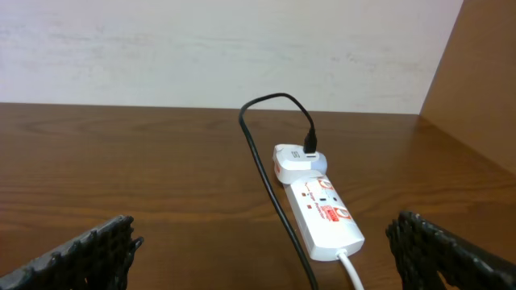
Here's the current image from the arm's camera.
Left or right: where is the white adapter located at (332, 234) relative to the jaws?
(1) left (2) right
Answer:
(2)
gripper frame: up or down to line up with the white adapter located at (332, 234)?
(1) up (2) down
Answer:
(2)
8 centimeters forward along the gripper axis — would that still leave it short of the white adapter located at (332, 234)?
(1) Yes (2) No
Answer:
(1)
